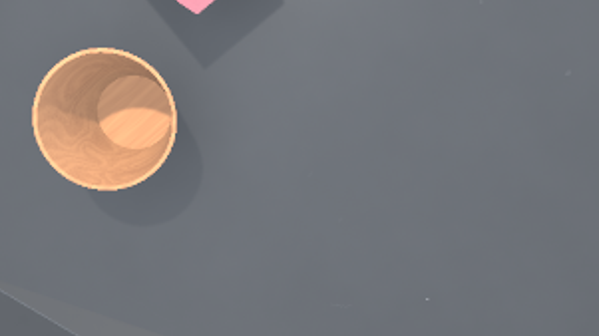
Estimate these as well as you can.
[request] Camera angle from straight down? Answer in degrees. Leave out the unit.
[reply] 10
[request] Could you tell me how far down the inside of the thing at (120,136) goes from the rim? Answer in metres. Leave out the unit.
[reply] 0.050
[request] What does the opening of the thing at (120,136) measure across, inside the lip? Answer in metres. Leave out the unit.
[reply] 0.061
